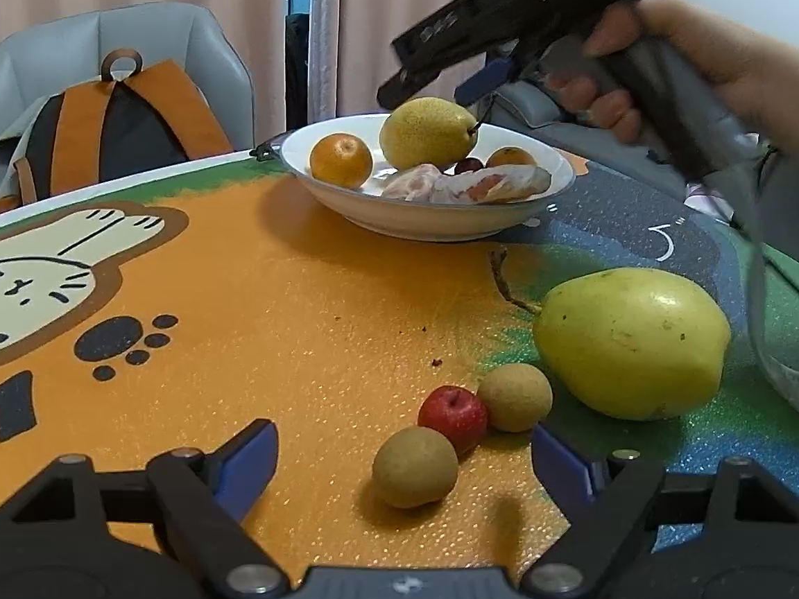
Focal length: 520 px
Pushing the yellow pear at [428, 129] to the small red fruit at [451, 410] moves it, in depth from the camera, closer
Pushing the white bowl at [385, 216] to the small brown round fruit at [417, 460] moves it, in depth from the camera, closer
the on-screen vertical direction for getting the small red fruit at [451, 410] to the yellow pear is up
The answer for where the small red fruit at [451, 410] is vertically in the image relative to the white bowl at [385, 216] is down.
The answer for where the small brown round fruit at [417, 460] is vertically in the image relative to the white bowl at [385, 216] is down.
